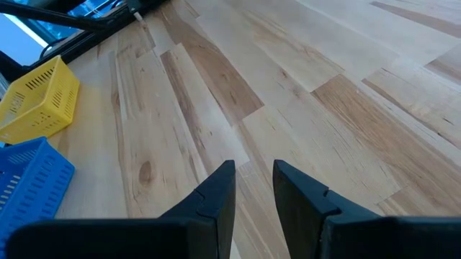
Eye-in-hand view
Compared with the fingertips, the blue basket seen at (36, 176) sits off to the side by 23.3 centimetres to the left.
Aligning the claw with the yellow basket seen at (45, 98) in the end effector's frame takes 29.2 centimetres to the left and 2.2 centimetres down.
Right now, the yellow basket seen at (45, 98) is 38.1 centimetres from the gripper tips.
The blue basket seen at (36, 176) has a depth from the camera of 26.0 centimetres.
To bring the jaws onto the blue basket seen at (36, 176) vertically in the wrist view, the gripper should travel 8.5 centimetres down.
